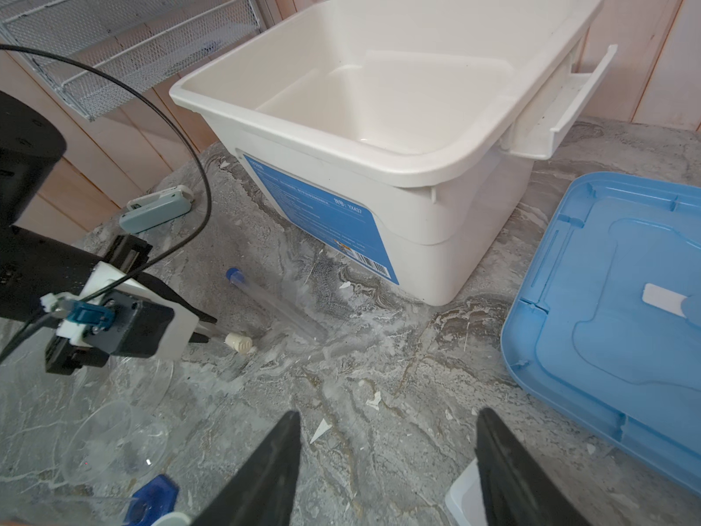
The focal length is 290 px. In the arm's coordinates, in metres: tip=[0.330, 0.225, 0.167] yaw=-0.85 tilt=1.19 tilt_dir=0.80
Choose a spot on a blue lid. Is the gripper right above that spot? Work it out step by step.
Blue lid: pixel (666, 329)
Where the gripper would land: (429, 481)
Error right in the picture ≈ 0.192 m
Error up in the picture ≈ 0.082 m
Picture right, in the arm's axes = (cos(yaw), sin(yaw)) = (cos(-0.85), sin(-0.85)) = (0.660, -0.751)
Picture up, in the arm's axes = (-sin(yaw), cos(yaw)) = (0.751, 0.660)
Move = error right × picture right + error up × picture up = 0.192 × (0.660, -0.751) + 0.082 × (0.751, 0.660) = (0.188, -0.090) m
Target = tip + move = (0.330, 0.225) + (0.188, -0.090) = (0.518, 0.135) m
Length of the move = √(0.188² + (-0.090)²) = 0.208 m
Lined up (within 0.02 m)? 0.208 ≥ 0.02, so no
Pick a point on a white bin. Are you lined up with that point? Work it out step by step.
White bin: pixel (388, 112)
Where the gripper would land: (429, 481)
Error right in the picture ≈ -0.010 m
Error up in the picture ≈ 0.392 m
Picture right, in the arm's axes = (cos(yaw), sin(yaw)) = (cos(-0.85), sin(-0.85)) = (0.660, -0.751)
Picture up, in the arm's axes = (-sin(yaw), cos(yaw)) = (0.751, 0.660)
Move = error right × picture right + error up × picture up = -0.010 × (0.660, -0.751) + 0.392 × (0.751, 0.660) = (0.288, 0.266) m
Target = tip + move = (0.330, 0.225) + (0.288, 0.266) = (0.618, 0.491) m
Length of the move = √(0.288² + 0.266²) = 0.392 m
Lined up (within 0.02 m)? 0.392 ≥ 0.02, so no
